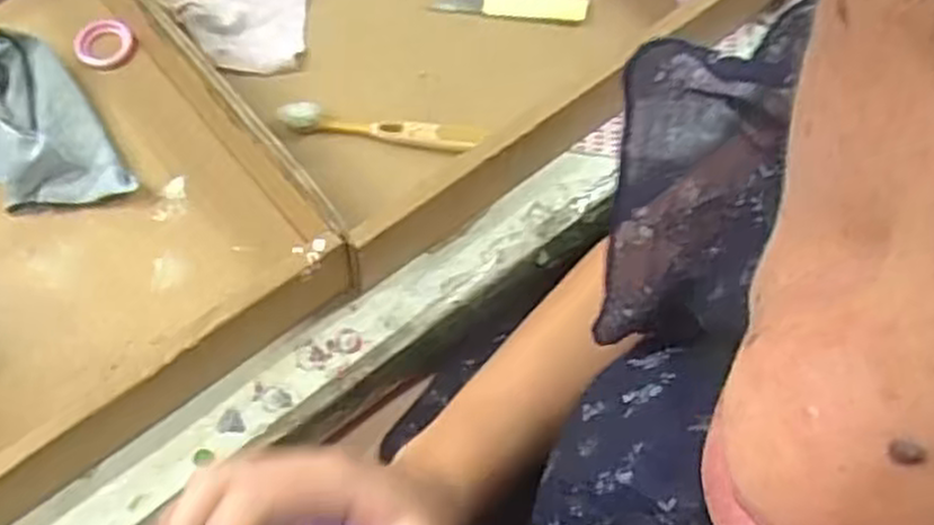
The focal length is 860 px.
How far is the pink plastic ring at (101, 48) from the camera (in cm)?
57.3
